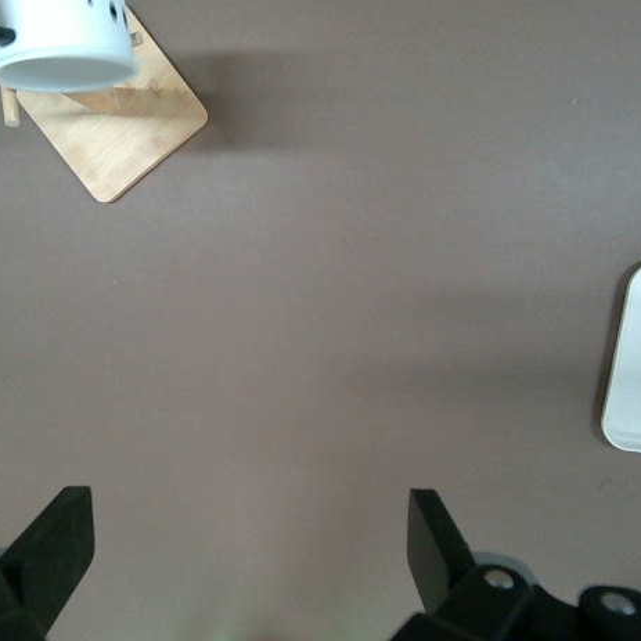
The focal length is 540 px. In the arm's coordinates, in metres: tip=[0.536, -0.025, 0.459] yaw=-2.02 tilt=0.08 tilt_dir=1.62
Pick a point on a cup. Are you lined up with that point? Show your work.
Cup: at (56, 35)
Where the gripper would land: (302, 318)
Offset right in the image ≈ -0.129 m
Offset up in the image ≈ 0.206 m
Image right, in the arm's axes = (cos(yaw), sin(yaw)) = (cos(-2.02), sin(-2.02)) = (-0.434, -0.901)
Image up, in the arm's axes = (-sin(yaw), cos(yaw)) = (0.901, -0.434)
Move = offset right · image right + offset up · image up = -0.129 · (-0.434, -0.901) + 0.206 · (0.901, -0.434) = (0.242, 0.027) m
Target = tip + move = (0.536, -0.025) + (0.242, 0.027) = (0.778, 0.002) m
Distance to move = √(0.242² + 0.027²) = 0.244 m
Lined up (within 0.02 m)? 0.244 ≥ 0.02, so no
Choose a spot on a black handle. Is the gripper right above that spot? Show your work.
Black handle: at (4, 35)
Where the gripper would land: (302, 318)
Offset right in the image ≈ -0.155 m
Offset up in the image ≈ 0.204 m
Image right, in the arm's axes = (cos(yaw), sin(yaw)) = (cos(-2.02), sin(-2.02)) = (-0.434, -0.901)
Image up, in the arm's axes = (-sin(yaw), cos(yaw)) = (0.901, -0.434)
Move = offset right · image right + offset up · image up = -0.155 · (-0.434, -0.901) + 0.204 · (0.901, -0.434) = (0.251, 0.051) m
Target = tip + move = (0.536, -0.025) + (0.251, 0.051) = (0.787, 0.026) m
Distance to move = √(0.251² + 0.051²) = 0.256 m
Lined up (within 0.02 m)? 0.256 ≥ 0.02, so no
